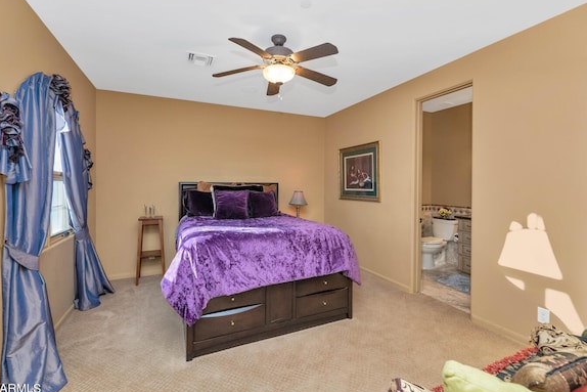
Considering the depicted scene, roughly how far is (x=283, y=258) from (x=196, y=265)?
733 mm

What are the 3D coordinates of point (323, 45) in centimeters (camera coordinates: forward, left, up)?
(201, -21, 106)

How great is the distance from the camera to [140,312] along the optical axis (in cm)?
304

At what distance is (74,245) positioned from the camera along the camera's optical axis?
10.2 feet

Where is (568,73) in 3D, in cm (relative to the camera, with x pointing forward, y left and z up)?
(215, -206, 92)

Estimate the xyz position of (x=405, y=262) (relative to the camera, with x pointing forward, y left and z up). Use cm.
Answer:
(368, -141, -84)

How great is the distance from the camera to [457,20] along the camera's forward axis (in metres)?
2.27

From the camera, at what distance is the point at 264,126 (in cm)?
490

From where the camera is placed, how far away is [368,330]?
2696 millimetres

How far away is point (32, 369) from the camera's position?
1.82 meters

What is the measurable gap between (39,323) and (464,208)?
5.42 metres

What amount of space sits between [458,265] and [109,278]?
5.17 metres

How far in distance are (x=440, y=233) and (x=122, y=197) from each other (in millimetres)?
5012

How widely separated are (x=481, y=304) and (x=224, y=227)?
2.60 m

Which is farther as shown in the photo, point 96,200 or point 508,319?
point 96,200

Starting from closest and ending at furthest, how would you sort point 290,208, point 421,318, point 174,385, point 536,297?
point 174,385 < point 536,297 < point 421,318 < point 290,208

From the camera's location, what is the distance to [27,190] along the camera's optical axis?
186 centimetres

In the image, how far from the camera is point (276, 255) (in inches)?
99.7

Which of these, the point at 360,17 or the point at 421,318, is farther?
the point at 421,318

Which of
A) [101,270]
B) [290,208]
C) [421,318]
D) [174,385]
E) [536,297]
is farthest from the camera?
[290,208]

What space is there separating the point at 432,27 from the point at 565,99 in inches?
44.8

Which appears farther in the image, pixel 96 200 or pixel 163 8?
pixel 96 200

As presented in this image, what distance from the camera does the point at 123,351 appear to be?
2330 mm
